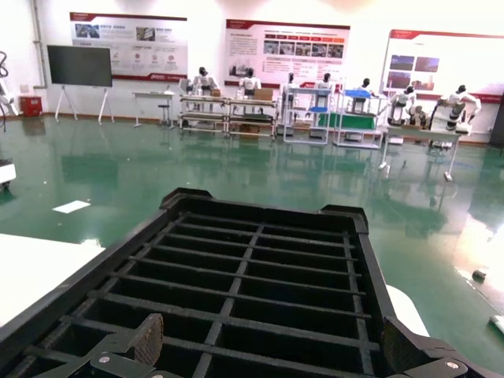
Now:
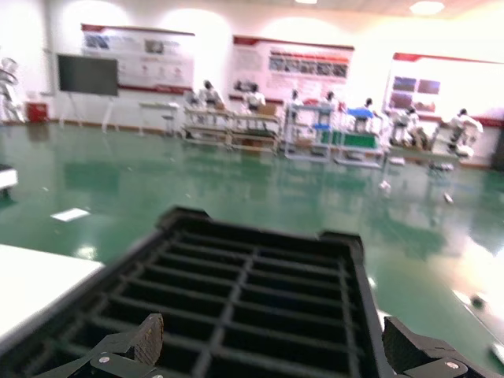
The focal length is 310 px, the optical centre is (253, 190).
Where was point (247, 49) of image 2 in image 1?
[241, 32]
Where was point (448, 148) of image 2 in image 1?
[447, 126]
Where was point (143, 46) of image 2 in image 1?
[135, 34]
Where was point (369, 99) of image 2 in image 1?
[367, 79]
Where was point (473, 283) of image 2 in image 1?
[474, 259]
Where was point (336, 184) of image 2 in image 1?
[336, 167]
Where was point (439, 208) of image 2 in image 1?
[439, 187]
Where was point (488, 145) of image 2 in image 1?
[487, 121]
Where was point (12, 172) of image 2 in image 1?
[11, 167]
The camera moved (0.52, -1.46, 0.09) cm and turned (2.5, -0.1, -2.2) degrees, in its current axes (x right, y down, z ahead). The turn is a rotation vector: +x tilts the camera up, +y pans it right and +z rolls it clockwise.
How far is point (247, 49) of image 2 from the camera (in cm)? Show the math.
Same point in image 1: (241, 32)
Lens distortion: small
Corrected for the turn = (241, 32) rotated by (-2.5, 0.1, 2.2) degrees = (247, 48)
Disparity in y = 48 - 49 = -1 px, too small to triangulate
Depth ≈ 657.1 cm
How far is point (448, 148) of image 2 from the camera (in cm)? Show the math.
Same point in image 1: (447, 126)
Lens distortion: small
Corrected for the turn = (447, 126) rotated by (-2.5, 0.1, 2.2) degrees = (448, 147)
Disparity in y = 147 - 148 = -1 px, too small to triangulate
Depth ≈ 468.4 cm
